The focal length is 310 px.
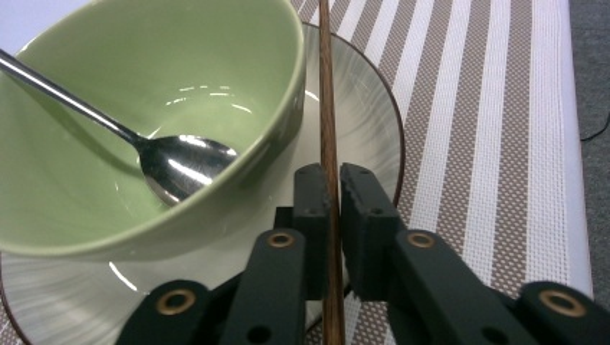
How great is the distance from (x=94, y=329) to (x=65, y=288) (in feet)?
0.096

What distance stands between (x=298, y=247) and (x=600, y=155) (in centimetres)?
105.7

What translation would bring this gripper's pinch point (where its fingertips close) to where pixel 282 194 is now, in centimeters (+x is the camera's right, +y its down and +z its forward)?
(-1.9, 0.3, 3.8)

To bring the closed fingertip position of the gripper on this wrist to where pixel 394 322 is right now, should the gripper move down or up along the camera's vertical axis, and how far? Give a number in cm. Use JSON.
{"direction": "down", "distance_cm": 2.7}

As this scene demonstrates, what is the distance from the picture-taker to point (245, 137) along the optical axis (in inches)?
6.23

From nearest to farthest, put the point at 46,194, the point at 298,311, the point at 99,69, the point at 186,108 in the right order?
the point at 298,311 < the point at 46,194 < the point at 99,69 < the point at 186,108

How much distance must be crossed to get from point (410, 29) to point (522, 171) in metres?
0.113

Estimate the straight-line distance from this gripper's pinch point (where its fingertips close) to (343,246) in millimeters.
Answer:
26

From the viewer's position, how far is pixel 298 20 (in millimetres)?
102

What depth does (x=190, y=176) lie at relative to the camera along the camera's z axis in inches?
4.75

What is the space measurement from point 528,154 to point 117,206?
193mm

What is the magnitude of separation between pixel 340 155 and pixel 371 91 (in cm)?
3.3

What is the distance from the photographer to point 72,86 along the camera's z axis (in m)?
0.139

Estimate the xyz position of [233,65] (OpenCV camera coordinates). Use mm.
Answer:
(-34, -53, 154)

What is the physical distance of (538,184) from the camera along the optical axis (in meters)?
0.138

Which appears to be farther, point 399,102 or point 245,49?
point 399,102

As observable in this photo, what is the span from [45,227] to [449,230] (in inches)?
6.00

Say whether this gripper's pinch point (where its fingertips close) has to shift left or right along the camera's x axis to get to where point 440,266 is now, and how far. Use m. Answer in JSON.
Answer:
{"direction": "right", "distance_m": 0.018}

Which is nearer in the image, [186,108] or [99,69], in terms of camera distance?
[99,69]

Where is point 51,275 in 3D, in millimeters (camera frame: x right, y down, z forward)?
(-107, 44, 131)

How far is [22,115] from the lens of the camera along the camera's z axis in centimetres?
12.3

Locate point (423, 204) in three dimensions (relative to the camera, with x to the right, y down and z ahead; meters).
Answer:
(0.055, 0.015, 0.142)

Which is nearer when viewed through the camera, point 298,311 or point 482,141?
point 298,311

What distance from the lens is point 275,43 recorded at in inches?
4.94

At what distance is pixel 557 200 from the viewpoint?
13.4 cm

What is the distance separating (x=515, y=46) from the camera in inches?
7.03

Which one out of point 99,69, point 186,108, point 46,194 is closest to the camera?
point 46,194
